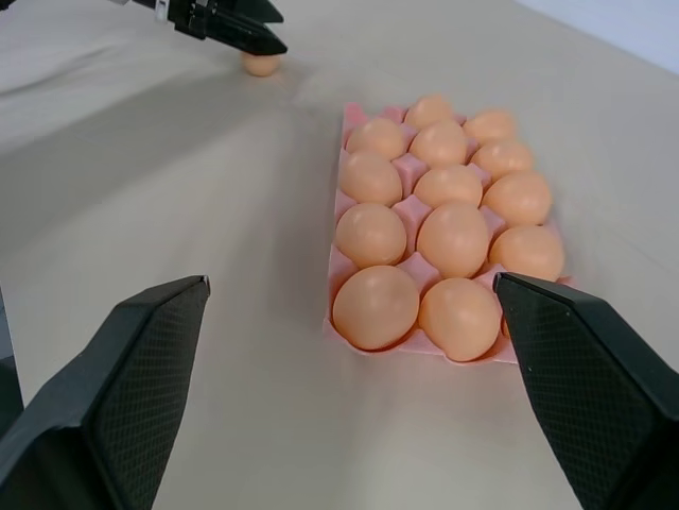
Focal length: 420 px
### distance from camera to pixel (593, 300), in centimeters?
7.6 centimeters

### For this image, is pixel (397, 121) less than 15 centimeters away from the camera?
no

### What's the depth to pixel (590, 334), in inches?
2.7 inches

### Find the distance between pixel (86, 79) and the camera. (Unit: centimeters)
40.0 centimeters

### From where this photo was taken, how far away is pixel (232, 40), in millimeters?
361 millimeters

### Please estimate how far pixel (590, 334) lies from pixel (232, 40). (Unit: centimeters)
37.6 centimeters

